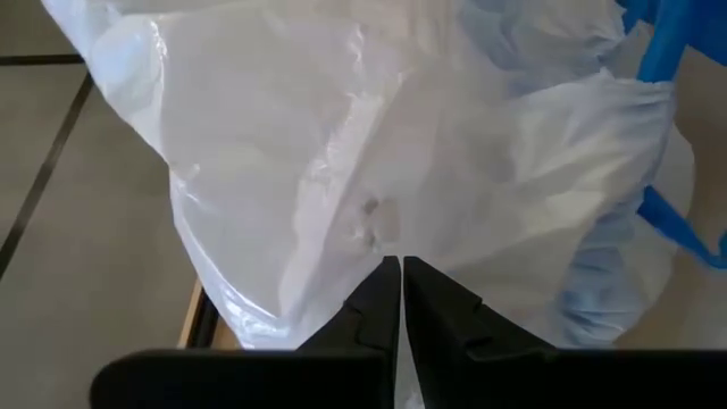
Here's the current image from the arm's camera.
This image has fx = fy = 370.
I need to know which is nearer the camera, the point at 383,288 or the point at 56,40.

the point at 383,288

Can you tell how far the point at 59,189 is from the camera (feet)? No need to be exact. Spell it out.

five feet

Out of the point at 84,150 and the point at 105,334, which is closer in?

the point at 105,334

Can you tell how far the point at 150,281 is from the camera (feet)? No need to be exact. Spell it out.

five feet

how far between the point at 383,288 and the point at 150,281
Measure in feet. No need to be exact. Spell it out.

five feet

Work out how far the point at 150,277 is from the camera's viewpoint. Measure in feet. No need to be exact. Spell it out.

five feet

